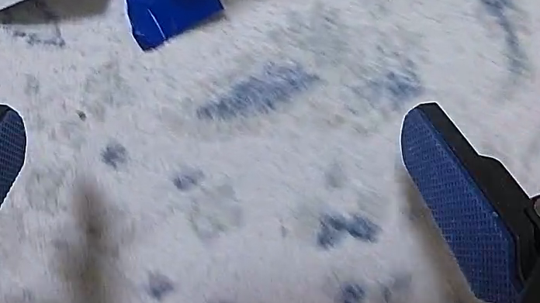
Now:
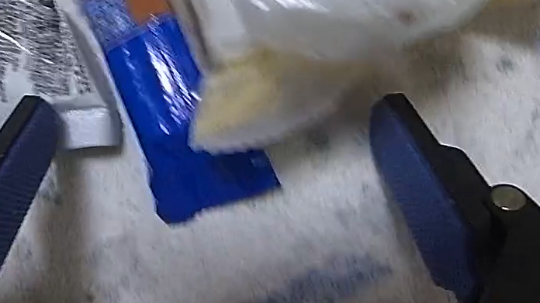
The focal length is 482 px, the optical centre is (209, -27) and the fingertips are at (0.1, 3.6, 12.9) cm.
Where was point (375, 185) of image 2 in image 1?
[300, 13]
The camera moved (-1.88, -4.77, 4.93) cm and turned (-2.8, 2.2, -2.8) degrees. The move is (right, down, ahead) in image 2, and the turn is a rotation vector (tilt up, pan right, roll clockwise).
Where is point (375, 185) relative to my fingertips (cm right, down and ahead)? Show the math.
In image 1: (300, 13)
Lens distortion: too large to triangulate
Estimated depth ~ 10.9 cm
Right of the camera ~ 4.2 cm
Down from the camera ~ 5.4 cm
Offset = (right, down, depth) - fingertips = (4.2, 5.4, 10.9) - (0.1, 3.6, 12.9) = (4.1, 1.8, -2.0) cm
Is that point where the fingertips would close? maybe
